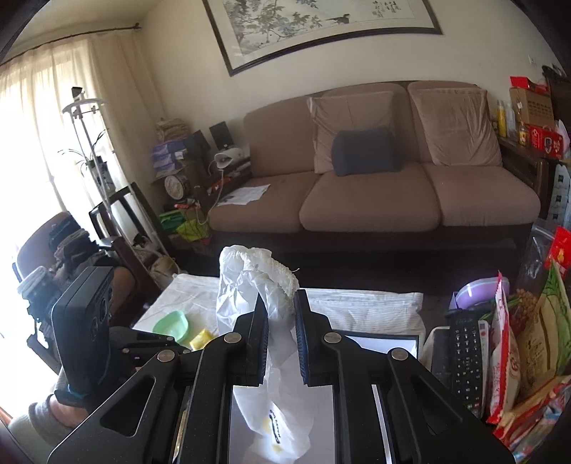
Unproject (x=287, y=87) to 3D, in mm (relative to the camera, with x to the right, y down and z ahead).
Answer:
(44, -1106, 1361)

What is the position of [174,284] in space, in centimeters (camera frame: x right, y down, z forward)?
(-41.1, 18.3, 75.1)

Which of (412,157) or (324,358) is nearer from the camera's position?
(324,358)

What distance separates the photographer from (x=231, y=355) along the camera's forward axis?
0.224ft

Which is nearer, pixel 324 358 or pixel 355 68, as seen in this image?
pixel 324 358

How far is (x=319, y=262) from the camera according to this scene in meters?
1.16

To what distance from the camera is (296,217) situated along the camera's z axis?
104.2cm

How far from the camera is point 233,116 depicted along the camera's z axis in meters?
1.62

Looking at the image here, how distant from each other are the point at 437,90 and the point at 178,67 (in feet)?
7.00

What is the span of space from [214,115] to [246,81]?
1.422 ft

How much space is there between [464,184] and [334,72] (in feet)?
3.66

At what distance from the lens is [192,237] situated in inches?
60.66

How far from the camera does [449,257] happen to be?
0.89 meters

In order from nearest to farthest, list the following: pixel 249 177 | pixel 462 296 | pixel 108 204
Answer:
pixel 462 296
pixel 108 204
pixel 249 177

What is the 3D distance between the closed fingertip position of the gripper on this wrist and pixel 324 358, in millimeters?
62

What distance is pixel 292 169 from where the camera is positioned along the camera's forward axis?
144.2 centimetres

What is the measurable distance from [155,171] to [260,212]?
1418 mm

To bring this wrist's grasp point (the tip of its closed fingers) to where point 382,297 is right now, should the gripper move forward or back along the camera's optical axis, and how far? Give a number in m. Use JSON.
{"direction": "forward", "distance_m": 0.298}

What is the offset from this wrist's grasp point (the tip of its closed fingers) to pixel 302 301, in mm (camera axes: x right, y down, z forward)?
(9, -6, -27)

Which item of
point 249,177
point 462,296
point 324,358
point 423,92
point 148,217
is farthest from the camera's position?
point 249,177

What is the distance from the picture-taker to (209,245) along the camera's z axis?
153.6cm

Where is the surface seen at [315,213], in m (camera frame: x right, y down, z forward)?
(0.152, -0.105, 0.979)

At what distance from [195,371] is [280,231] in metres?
1.03

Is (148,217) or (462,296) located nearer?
(462,296)

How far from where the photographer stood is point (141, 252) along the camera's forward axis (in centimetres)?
133.6

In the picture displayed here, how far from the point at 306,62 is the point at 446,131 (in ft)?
3.46

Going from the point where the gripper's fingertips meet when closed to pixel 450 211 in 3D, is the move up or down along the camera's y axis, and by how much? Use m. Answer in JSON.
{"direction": "up", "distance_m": 0.138}
